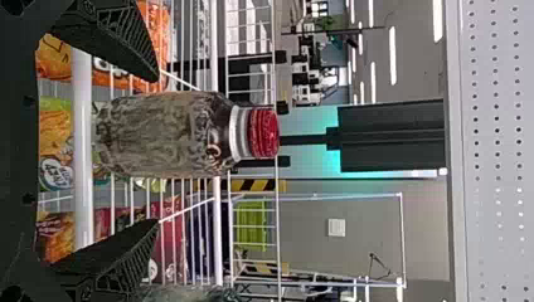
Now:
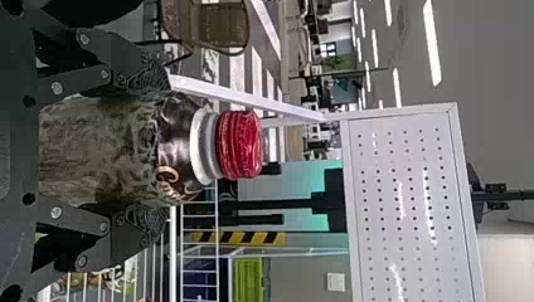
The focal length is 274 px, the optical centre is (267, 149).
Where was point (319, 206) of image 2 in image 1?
[334, 143]
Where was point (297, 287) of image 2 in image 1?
[297, 233]
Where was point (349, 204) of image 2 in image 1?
[452, 66]
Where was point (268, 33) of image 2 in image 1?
out of view
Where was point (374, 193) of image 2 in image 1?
[487, 51]
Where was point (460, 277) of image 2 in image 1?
out of view
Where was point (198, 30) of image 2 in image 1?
out of view
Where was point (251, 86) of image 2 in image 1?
[244, 35]
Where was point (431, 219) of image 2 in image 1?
out of view
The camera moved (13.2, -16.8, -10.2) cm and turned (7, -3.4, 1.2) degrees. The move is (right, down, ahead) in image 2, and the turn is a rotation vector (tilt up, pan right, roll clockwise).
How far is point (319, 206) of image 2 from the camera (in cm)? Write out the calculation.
Match in image 1: (334, 143)
Lens distortion: small
With the camera's turn undone = (334, 143) rotated by (-7, 3.4, -1.2) degrees = (352, 175)
Disparity in x = 352 - 319 = 33 px
Pixels from centre = 352 - 267 = 85 px
Depth = (focal length · move right - pixels from centre · move ahead) / disparity = (274 · 13.2 - 85 · (-10.2)) / 33 = (3616.8 - (-867)) / 33 = 4483.8 / 33 = 135.9 cm
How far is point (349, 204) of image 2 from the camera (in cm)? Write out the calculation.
Match in image 1: (452, 66)
Lens distortion: small
With the camera's turn undone = (452, 66) rotated by (-7, 3.4, -1.2) degrees = (469, 95)
Disparity in x = 469 - 349 = 120 px
Pixels from centre = 469 - 267 = 202 px
Depth = (focal length · move right - pixels from centre · move ahead) / disparity = (274 · 13.2 - 202 · (-10.2)) / 120 = (3616.8 - (-2060.4)) / 120 = 5677.2 / 120 = 47.3 cm
